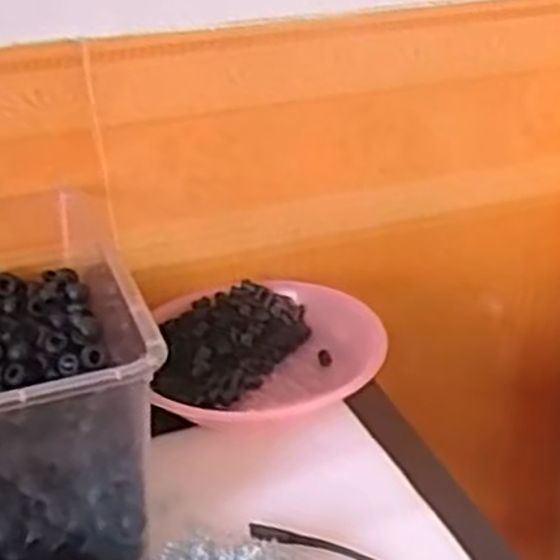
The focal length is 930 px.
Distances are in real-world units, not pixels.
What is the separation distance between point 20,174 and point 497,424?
21.65 inches

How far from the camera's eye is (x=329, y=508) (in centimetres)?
57.4

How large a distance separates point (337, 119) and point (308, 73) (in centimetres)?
4.3

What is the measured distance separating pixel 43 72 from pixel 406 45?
0.279m

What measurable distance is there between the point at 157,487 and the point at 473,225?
403 mm

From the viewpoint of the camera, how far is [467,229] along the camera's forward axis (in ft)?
2.780

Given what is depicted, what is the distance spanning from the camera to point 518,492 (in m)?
1.016

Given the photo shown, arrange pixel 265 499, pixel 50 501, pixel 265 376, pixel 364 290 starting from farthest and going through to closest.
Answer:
pixel 364 290 → pixel 265 376 → pixel 265 499 → pixel 50 501

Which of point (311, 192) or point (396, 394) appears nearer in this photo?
point (311, 192)

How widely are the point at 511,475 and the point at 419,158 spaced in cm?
40.9

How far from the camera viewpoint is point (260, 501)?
583 mm

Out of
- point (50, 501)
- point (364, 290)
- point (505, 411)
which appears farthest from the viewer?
point (505, 411)

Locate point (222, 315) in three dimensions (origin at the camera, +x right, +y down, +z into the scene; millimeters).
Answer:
(-44, 28, 740)

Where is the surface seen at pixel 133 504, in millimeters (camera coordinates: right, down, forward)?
(-78, 121, 511)

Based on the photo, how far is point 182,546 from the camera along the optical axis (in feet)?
1.720

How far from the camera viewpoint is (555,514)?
103.2 centimetres

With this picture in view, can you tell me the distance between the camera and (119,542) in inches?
20.27

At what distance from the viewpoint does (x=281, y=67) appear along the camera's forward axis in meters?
0.718

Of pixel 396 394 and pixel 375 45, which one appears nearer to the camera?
pixel 375 45

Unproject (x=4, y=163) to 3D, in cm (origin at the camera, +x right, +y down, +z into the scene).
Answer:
(-20.0, -8.5, 70.6)

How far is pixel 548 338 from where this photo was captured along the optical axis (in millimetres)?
935

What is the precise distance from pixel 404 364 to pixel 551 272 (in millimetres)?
172
